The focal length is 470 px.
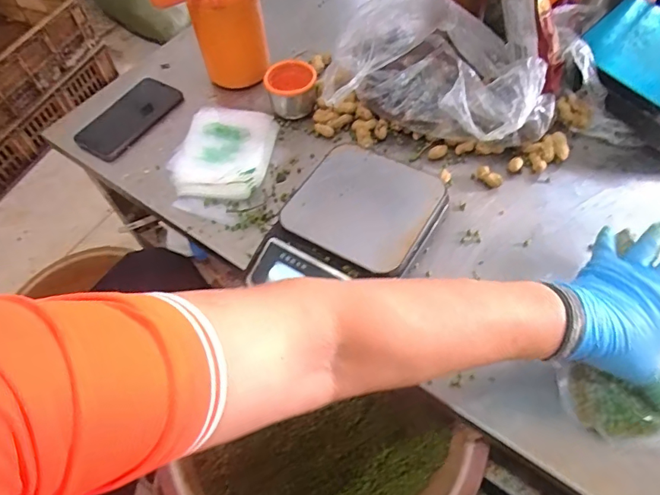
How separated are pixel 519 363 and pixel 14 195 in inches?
59.03

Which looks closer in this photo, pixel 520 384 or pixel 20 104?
pixel 520 384

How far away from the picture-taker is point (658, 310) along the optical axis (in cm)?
37.1

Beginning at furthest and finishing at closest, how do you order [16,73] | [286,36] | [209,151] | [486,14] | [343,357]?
[16,73] → [286,36] → [486,14] → [209,151] → [343,357]

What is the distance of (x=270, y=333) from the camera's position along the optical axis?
0.253 meters

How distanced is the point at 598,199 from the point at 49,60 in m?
1.411

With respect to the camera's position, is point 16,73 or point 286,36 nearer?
point 286,36

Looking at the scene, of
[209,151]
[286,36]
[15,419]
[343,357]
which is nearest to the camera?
[15,419]

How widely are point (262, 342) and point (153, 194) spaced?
16.71 inches

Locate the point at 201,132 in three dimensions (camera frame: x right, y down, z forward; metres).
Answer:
(-0.180, -0.161, 0.655)

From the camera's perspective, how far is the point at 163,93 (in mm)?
728

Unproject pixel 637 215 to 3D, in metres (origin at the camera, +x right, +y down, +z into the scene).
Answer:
(0.364, -0.038, 0.554)

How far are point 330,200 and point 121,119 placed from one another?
38.3cm

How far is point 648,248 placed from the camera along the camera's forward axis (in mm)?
418

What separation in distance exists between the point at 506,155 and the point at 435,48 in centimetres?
16.5

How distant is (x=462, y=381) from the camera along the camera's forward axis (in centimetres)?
44.8

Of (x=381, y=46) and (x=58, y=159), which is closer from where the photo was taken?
(x=381, y=46)

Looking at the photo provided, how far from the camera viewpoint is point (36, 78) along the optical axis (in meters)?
1.296

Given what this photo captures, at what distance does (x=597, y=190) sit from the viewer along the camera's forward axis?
0.578 meters

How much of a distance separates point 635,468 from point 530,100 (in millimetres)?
388

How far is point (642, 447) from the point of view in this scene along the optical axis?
41.1cm

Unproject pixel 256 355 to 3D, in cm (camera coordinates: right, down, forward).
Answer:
(-3.9, 5.7, 24.6)

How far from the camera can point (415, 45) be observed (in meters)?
0.600
